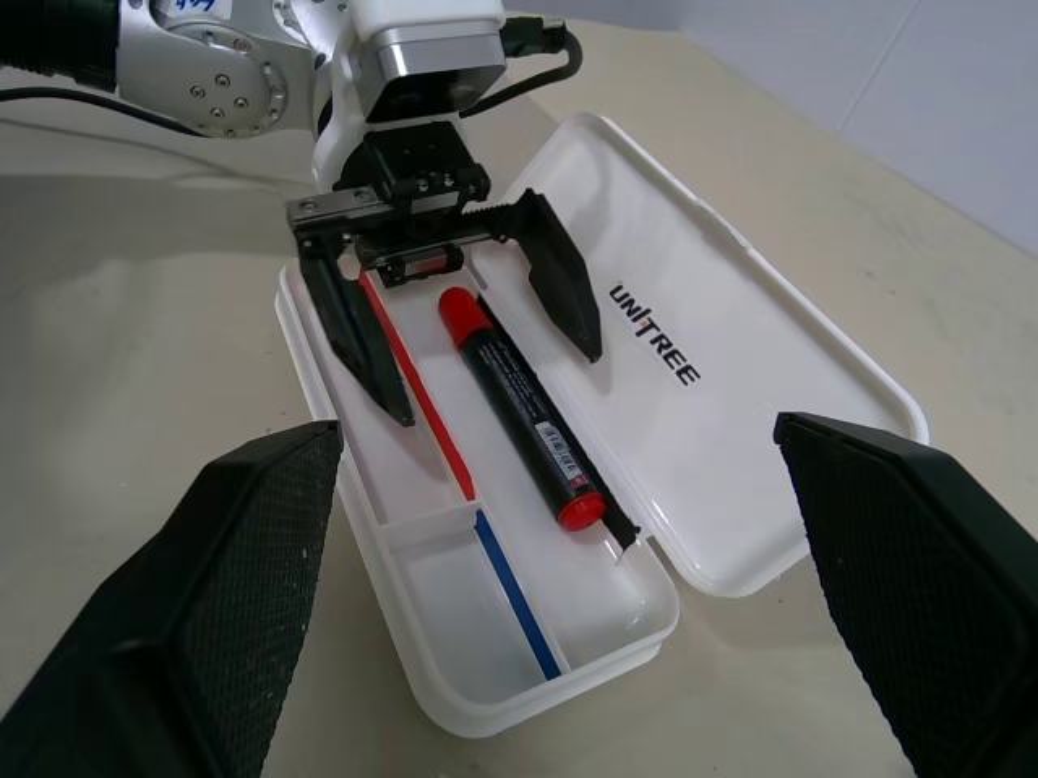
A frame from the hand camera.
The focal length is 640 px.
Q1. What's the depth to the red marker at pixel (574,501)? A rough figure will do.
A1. Roughly 22 centimetres

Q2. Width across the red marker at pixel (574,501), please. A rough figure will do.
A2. Roughly 2 centimetres

